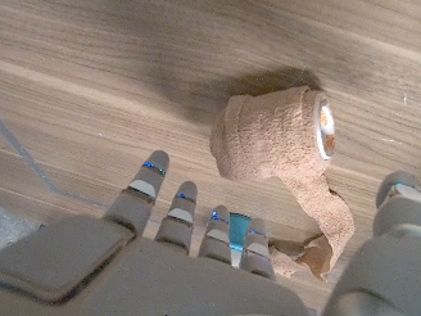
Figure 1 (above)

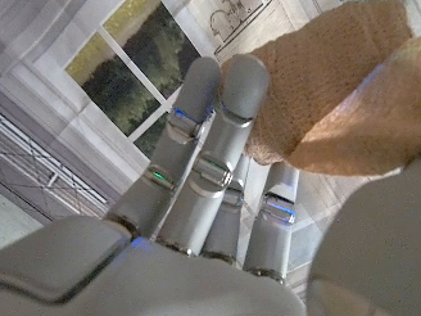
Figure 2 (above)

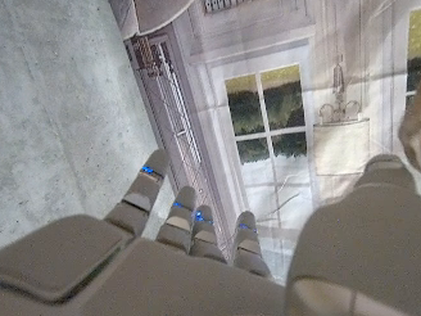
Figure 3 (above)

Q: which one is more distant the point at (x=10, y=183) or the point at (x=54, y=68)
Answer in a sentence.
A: Between the point at (x=10, y=183) and the point at (x=54, y=68), the object deeper in the scene is the point at (x=54, y=68).
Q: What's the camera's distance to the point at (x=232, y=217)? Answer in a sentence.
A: The camera is separated from the point at (x=232, y=217) by 78.9 cm.
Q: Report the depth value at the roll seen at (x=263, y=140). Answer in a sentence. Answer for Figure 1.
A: The range from the camera to the roll seen at (x=263, y=140) is 17.7 cm.
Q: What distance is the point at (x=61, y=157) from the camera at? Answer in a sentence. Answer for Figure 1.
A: The distance between the lens and the point at (x=61, y=157) is 39.6 cm.
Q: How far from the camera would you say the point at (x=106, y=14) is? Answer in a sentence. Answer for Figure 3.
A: Relative to the camera, the point at (x=106, y=14) sits at a depth of 75.6 cm.
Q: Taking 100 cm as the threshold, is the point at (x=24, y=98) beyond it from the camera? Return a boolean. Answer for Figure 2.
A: False
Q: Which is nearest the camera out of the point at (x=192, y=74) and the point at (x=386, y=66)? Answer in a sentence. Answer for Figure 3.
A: In the depth comparison of the point at (x=192, y=74) and the point at (x=386, y=66), the closer one is the point at (x=386, y=66).
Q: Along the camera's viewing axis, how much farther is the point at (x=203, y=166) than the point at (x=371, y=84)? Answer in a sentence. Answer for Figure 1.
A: The distance from the camera to the point at (x=203, y=166) exceeds that to the point at (x=371, y=84) by 13.2 cm.
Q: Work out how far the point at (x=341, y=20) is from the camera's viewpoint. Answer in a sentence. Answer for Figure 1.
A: The scene depth at the point at (x=341, y=20) is 15.6 cm.
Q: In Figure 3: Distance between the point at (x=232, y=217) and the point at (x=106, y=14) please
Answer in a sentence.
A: The straight-line distance between the point at (x=232, y=217) and the point at (x=106, y=14) is 56.7 cm.
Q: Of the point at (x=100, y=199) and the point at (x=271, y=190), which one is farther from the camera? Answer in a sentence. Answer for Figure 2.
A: In terms of distance to the camera, between the point at (x=271, y=190) and the point at (x=100, y=199) the larger belongs to the point at (x=100, y=199).
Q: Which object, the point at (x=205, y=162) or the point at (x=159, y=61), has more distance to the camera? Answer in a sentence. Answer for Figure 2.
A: Ranking the point at (x=205, y=162) and the point at (x=159, y=61) by depth, the farther comes out as the point at (x=159, y=61).
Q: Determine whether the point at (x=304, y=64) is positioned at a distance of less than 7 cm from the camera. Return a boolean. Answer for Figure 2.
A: False
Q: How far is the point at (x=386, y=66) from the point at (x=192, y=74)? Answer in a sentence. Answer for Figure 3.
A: The point at (x=192, y=74) lies at a distance from the point at (x=386, y=66) of about 38.9 cm.
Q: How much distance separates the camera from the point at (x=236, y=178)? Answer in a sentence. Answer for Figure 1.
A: The z-distance from the camera to the point at (x=236, y=178) is 20.3 cm.
